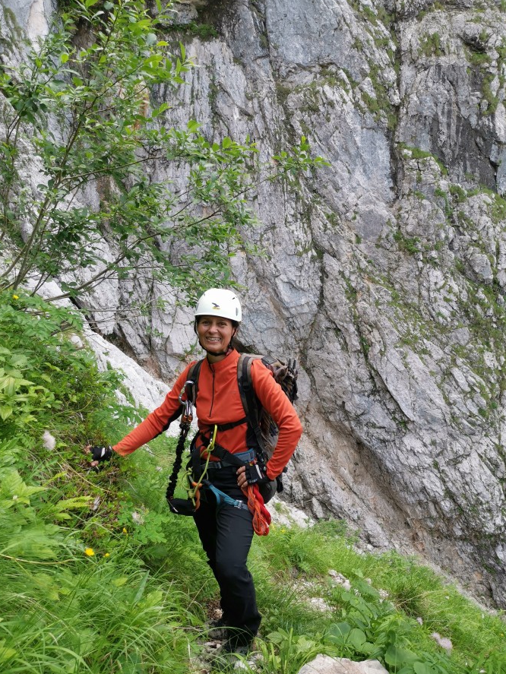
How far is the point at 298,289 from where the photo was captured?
17.3 metres

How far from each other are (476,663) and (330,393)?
566 inches

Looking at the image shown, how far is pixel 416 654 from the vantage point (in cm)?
265

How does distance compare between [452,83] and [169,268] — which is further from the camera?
[452,83]

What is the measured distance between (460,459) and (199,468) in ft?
50.0

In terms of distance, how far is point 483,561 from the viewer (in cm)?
1437

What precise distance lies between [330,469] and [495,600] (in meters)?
7.32

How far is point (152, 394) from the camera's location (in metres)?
8.46

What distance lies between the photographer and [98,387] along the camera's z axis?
394 cm

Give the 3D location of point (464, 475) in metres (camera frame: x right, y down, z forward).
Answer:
(8.14, 5.33, 14.91)

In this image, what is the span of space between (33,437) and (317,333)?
592 inches

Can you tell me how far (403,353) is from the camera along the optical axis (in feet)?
53.5

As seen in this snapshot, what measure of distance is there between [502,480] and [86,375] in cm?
1659

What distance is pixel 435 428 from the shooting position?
15411 millimetres

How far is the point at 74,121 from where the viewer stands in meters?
3.76

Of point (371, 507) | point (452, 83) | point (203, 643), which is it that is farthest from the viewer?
point (452, 83)

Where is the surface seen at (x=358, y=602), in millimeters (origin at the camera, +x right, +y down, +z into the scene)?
(842, 2110, 3057)

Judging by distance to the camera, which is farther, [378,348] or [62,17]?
[378,348]

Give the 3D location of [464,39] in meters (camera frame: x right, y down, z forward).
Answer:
(10.51, -14.74, 19.70)

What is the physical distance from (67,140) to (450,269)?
1745cm

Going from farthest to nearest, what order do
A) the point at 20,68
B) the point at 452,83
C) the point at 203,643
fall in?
the point at 452,83 > the point at 20,68 > the point at 203,643

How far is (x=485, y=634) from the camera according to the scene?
460 centimetres
